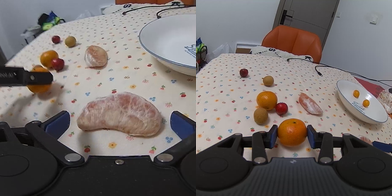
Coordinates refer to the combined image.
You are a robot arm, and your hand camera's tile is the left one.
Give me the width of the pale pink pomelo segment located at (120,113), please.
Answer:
4.0 cm.
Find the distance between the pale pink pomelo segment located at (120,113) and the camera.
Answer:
15.4 cm.
